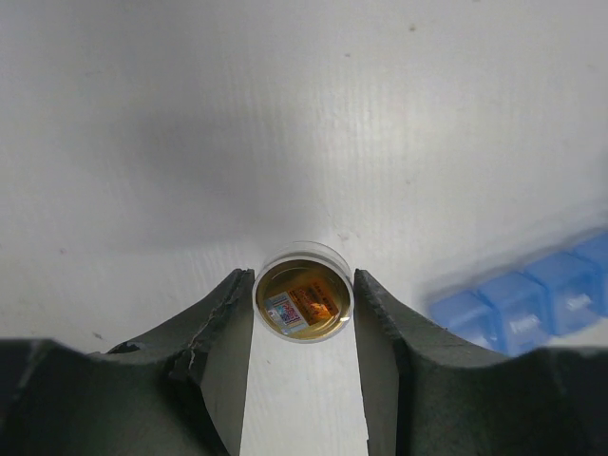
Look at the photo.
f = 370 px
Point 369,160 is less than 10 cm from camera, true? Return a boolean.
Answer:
False
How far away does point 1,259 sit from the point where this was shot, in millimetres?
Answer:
171 mm
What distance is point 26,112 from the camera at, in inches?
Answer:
5.9 in
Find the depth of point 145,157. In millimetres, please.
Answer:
163 mm
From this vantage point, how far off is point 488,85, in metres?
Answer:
0.170 m
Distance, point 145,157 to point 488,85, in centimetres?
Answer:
15.8 cm
